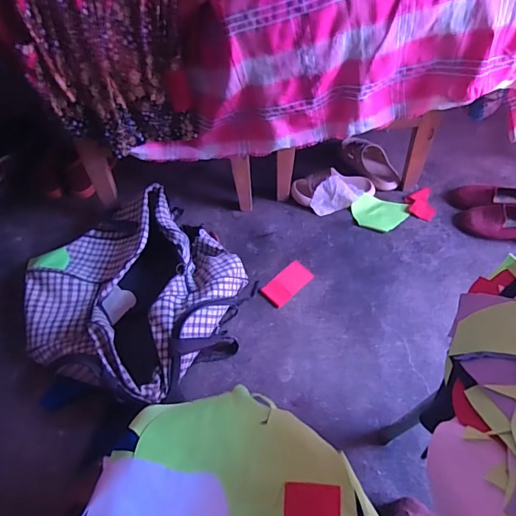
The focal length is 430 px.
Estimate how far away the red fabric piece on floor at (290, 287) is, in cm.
98.5
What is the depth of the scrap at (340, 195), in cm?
110.5
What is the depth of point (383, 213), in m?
1.08
